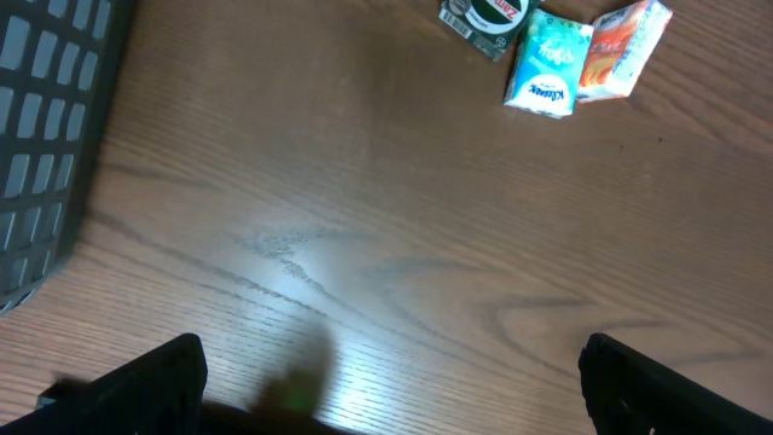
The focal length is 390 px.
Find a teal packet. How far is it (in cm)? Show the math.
Pixel: (553, 47)
Endpoints: (517, 55), (581, 73)
Size in pixels = sqrt((581 - 517)**2 + (73 - 55)**2) = 66 px
Actual size ~ 5.3 cm
Distance from the camera = focal length * actual size / size in pixels = 390 * 5.3 / 66 = 31.3 cm
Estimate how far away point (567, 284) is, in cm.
37.3
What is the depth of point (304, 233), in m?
0.34
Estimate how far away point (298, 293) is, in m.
0.35
